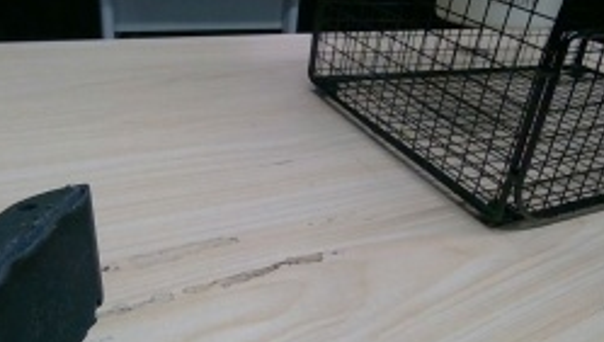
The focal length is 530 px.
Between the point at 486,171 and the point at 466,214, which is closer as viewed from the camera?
the point at 466,214

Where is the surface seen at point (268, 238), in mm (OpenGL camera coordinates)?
(-15, -31, -238)

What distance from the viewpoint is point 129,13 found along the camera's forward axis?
2.19 metres

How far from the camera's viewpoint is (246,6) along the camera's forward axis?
7.931 feet

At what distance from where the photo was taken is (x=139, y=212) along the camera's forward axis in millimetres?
248

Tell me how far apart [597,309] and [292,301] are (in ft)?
0.42

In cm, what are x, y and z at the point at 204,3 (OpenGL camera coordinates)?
(-43.0, 74.4, -232.4)

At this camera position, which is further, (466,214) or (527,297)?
(466,214)

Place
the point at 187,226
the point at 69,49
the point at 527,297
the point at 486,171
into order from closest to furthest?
1. the point at 527,297
2. the point at 187,226
3. the point at 486,171
4. the point at 69,49

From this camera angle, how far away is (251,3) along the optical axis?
2429 mm

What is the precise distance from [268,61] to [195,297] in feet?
1.05

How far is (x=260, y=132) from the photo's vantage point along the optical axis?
0.34 metres

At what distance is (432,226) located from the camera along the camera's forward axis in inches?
10.27

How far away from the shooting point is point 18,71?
15.67 inches

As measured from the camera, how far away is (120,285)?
0.20 metres

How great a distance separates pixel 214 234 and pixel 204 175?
0.05 metres

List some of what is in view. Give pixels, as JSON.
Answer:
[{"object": "basket", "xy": [522, 120]}]

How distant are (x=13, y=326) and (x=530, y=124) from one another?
0.741 feet
